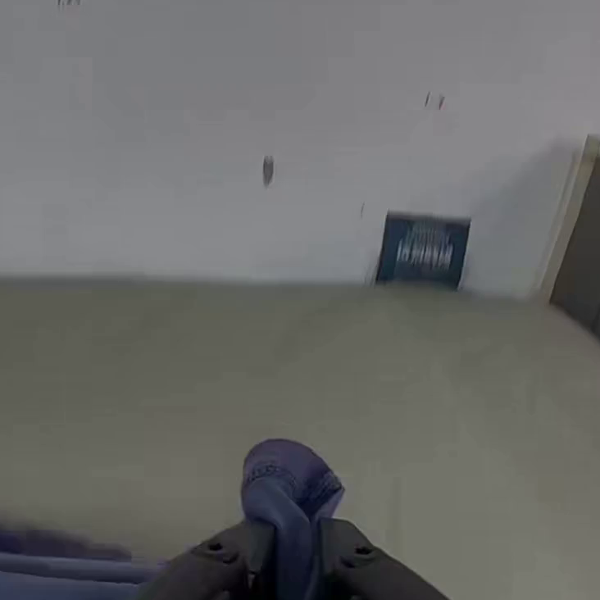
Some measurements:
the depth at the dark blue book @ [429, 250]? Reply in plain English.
The dark blue book @ [429, 250] sits 85.7 centimeters from the camera.
